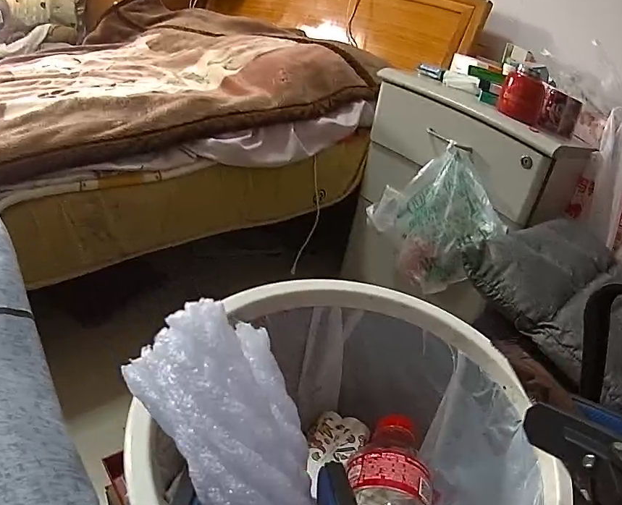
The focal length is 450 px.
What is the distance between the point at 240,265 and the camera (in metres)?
1.129

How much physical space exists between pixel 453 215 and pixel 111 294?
0.778m

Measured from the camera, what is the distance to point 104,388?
78.0 centimetres

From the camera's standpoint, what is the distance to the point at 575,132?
2.762 ft

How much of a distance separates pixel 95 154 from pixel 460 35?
38.09 inches

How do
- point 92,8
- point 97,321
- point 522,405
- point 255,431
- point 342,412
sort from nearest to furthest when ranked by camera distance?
point 255,431
point 522,405
point 342,412
point 97,321
point 92,8

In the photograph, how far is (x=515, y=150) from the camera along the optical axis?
2.299 ft

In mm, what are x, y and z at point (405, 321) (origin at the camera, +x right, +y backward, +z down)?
(66, -301, 46)

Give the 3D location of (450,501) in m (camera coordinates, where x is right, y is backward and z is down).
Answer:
(0.105, -0.271, 0.170)

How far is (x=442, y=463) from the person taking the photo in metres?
0.291

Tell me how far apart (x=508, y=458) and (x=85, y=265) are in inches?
27.33

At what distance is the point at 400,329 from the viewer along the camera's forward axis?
0.998 feet

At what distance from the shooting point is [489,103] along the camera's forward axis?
0.785 metres

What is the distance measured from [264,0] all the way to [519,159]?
1424mm

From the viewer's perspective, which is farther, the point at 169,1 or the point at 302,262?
the point at 169,1

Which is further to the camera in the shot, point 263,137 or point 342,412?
point 263,137

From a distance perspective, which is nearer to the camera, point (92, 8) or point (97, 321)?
point (97, 321)

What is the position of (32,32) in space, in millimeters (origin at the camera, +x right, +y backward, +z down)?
(-1409, -1880, -1312)

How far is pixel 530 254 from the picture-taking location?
1.716ft

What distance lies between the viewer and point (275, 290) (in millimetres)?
284

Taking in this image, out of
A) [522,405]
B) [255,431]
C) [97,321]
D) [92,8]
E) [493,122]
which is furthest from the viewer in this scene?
[92,8]

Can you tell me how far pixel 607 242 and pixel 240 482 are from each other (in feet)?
3.232

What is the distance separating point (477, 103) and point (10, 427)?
33.29 inches
